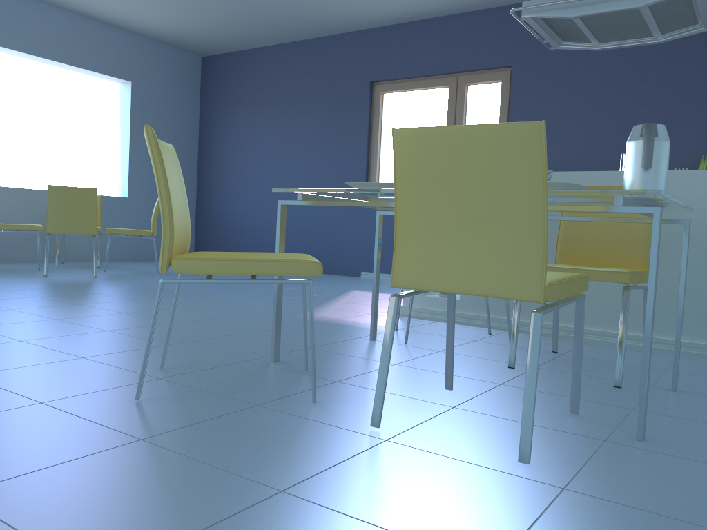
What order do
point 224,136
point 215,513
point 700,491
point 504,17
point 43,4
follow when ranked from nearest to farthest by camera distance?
point 215,513 < point 700,491 < point 504,17 < point 43,4 < point 224,136

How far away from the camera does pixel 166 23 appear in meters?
6.31

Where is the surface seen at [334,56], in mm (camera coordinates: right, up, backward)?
(-198, 2167, -6373)

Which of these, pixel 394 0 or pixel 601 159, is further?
pixel 394 0

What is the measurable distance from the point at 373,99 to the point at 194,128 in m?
2.50

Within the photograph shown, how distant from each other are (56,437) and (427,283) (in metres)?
0.86

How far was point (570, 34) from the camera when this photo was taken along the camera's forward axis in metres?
3.30

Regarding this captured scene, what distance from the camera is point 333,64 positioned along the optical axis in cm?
638

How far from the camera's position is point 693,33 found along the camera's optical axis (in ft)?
10.3

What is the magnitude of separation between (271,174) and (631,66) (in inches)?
149

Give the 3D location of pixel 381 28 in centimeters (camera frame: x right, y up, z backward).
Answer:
(28, 234, -605)

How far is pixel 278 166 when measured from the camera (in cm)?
682

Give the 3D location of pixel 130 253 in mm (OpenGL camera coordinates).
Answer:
(-2502, 128, -6858)

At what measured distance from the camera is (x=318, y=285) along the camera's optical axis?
5126 mm

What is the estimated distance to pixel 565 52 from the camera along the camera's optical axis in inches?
199

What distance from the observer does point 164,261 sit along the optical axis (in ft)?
5.09

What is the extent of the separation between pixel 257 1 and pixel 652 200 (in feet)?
15.9

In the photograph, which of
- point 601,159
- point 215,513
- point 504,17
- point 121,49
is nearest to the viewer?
point 215,513

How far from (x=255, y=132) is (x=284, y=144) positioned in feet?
1.55

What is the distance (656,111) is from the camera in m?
4.68

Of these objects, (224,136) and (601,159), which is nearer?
(601,159)

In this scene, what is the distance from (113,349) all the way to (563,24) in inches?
105

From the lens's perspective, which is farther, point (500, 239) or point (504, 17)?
point (504, 17)
